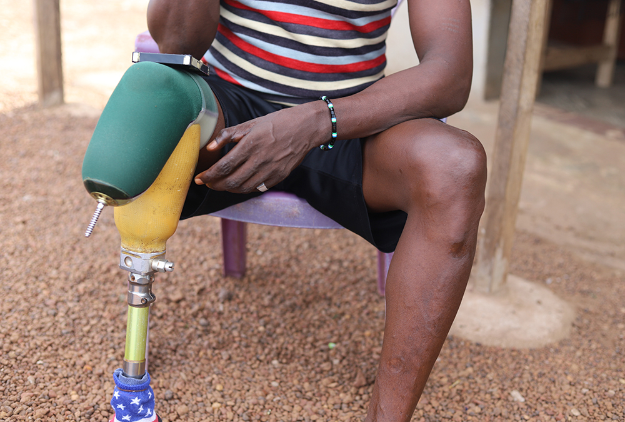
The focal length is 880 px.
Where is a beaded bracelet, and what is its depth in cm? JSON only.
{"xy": [334, 124], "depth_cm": 121.7}
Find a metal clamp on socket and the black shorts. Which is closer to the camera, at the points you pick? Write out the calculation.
Metal clamp on socket: pixel (144, 262), depth ≈ 115.2 cm
Black shorts: pixel (306, 179), depth ≈ 132.5 cm
Depths: 115.2 < 132.5
Closer to the camera: metal clamp on socket
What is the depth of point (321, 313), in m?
1.710
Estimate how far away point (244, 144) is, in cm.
115.5
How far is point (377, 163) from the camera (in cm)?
123.5
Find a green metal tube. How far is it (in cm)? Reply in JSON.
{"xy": [136, 341], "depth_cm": 118.3}
